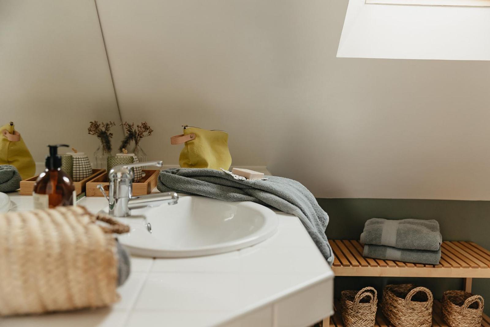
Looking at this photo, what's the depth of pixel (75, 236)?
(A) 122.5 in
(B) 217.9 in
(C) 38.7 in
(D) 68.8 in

C

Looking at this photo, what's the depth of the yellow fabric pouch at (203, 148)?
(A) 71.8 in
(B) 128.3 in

A

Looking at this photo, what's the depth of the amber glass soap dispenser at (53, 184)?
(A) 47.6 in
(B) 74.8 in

A

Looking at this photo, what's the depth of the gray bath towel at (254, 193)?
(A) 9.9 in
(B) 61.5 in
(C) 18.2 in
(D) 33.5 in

B

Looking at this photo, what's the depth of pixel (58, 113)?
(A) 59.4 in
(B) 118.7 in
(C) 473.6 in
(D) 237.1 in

A

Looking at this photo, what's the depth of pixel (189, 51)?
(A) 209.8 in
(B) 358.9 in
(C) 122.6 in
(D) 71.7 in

D

